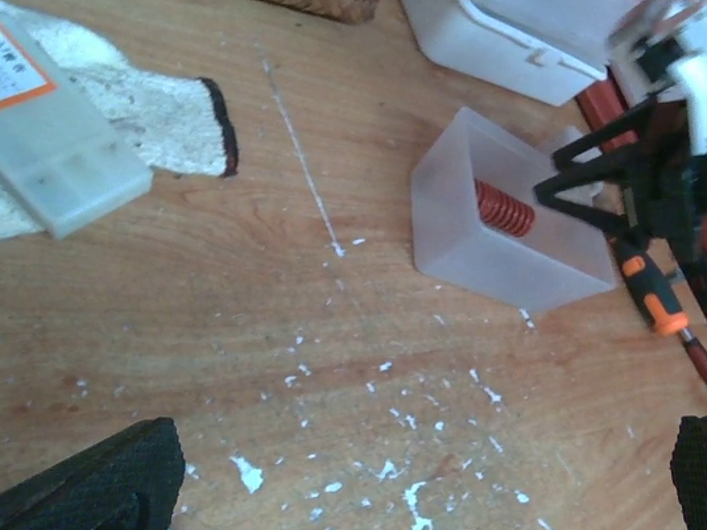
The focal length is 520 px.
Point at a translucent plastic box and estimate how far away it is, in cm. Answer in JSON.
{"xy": [549, 268], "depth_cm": 35.0}
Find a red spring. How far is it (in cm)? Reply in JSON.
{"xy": [501, 211], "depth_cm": 41.8}
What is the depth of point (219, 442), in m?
0.230
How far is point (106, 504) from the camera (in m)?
0.074
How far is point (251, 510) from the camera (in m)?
0.225
